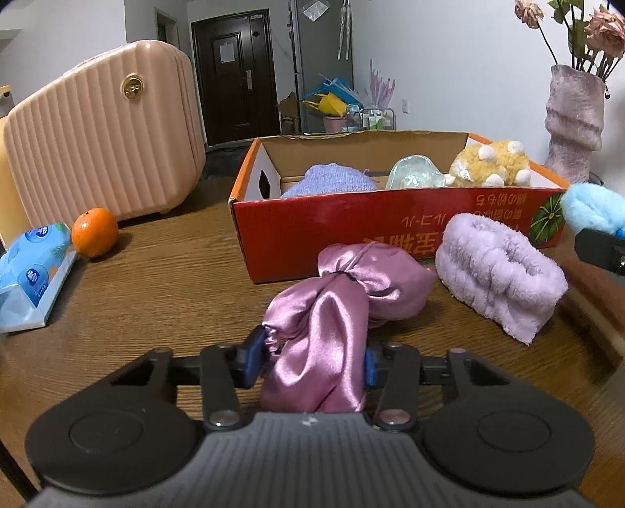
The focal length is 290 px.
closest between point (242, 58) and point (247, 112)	Point (242, 58)
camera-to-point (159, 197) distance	32.8 centimetres
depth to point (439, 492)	3.5 centimetres
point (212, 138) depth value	426.1 centimetres
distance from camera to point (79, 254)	29.5 centimetres
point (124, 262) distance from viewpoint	27.1 centimetres
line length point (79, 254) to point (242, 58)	451.6 centimetres
